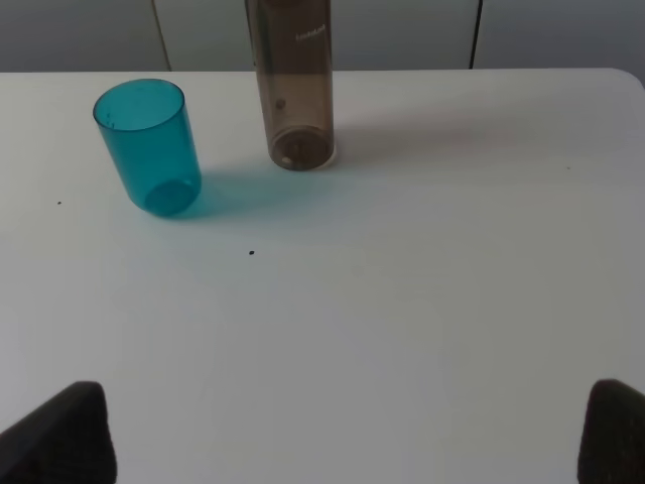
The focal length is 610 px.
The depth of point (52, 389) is 416 mm.
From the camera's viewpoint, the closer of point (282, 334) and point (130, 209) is point (282, 334).
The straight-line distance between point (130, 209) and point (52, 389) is 179 mm.
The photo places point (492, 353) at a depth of 419 mm.
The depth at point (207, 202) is 538 mm.
